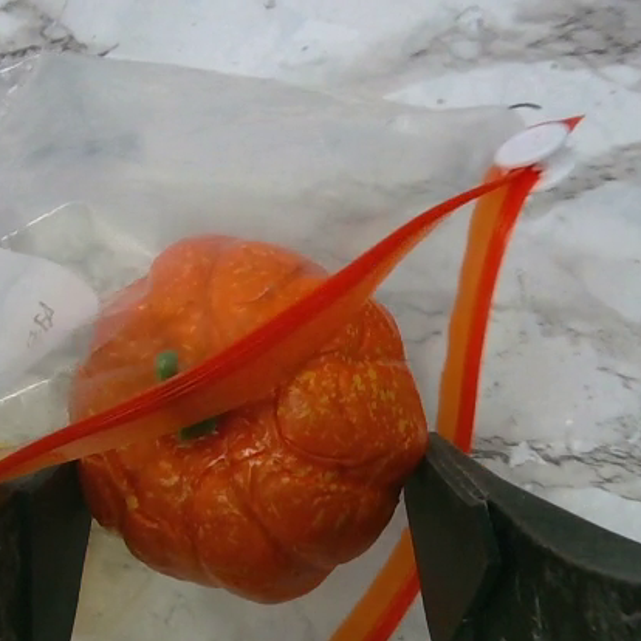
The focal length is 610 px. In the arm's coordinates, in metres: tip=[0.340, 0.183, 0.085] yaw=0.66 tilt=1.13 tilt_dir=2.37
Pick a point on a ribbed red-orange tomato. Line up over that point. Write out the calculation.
Ribbed red-orange tomato: at (263, 460)
Spot straight below the gripper: (252, 443)
Offset right in the image ≈ 0.013 m
Offset up in the image ≈ -0.008 m
Image right, in the arm's axes = (cos(yaw), sin(yaw)) = (cos(0.66), sin(0.66)) = (0.790, 0.613)
Image up, in the arm's axes = (-sin(yaw), cos(yaw)) = (-0.613, 0.790)
Move = offset right × image right + offset up × image up = 0.013 × (0.790, 0.613) + (-0.008) × (-0.613, 0.790) = (0.015, 0.002) m
New position = tip + move = (0.340, 0.183) + (0.015, 0.002) = (0.355, 0.185) m
Length of the move = √(0.015² + 0.002²) = 0.015 m
Lined up already (within 0.02 m)? 0.015 < 0.02, so yes
